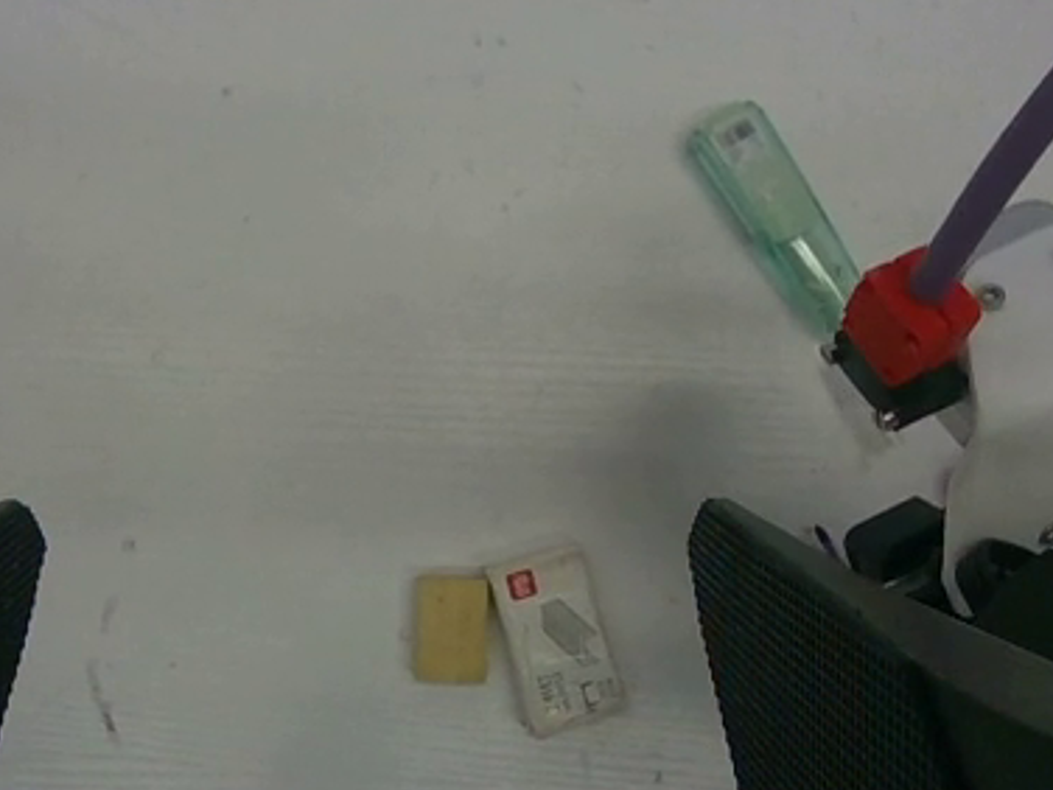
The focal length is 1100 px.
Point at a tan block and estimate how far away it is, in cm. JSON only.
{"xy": [452, 626], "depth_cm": 33.6}
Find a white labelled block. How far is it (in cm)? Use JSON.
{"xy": [558, 634], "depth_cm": 33.4}
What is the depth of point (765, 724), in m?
0.123
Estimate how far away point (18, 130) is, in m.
0.365
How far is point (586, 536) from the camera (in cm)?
35.3
